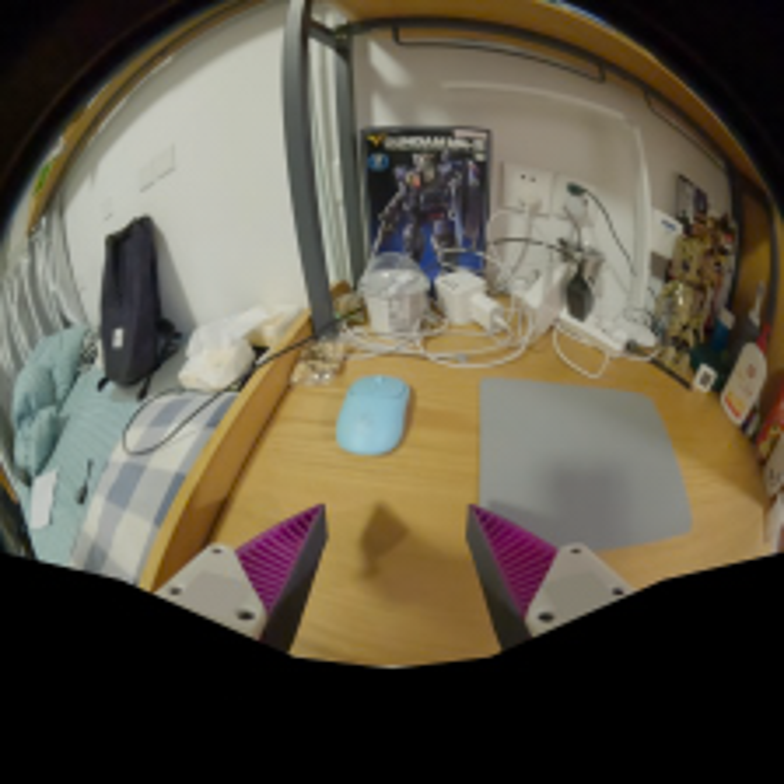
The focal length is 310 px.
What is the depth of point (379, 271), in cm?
38.6
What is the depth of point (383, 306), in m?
0.386
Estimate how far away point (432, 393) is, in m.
0.347
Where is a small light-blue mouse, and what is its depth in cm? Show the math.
Pixel: (372, 421)
Opposite edges: (341, 414), (404, 414)
Size in the image = 404 - 341 = 63 px
Physical size ≈ 6.1 cm
Depth = focal length * physical size / size in the image = 310 * 6.1 / 63 = 30.0 cm
